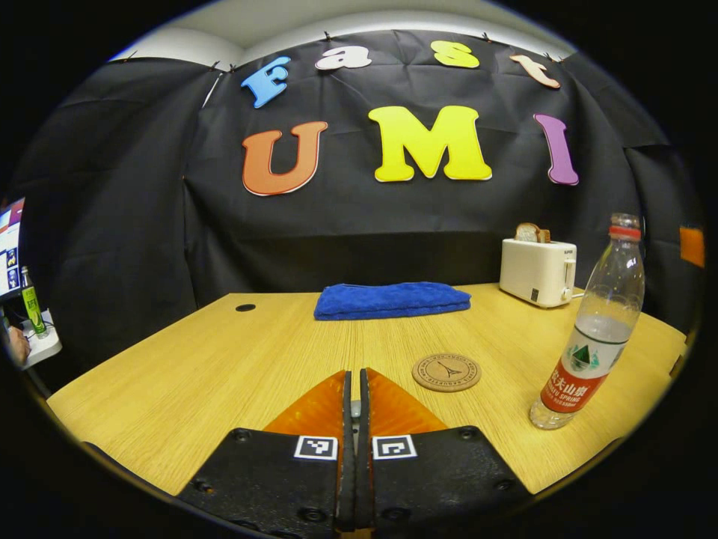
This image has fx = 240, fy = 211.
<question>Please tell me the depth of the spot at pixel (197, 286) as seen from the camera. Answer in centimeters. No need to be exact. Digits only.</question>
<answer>71</answer>
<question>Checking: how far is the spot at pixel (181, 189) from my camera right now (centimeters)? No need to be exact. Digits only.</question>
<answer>65</answer>
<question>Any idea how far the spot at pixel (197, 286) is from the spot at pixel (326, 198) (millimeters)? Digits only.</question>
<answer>568</answer>
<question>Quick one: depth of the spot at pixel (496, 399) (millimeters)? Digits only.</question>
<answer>191</answer>
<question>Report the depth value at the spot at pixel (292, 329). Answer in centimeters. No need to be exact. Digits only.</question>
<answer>43</answer>
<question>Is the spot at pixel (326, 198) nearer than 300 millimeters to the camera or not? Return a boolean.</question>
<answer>False</answer>
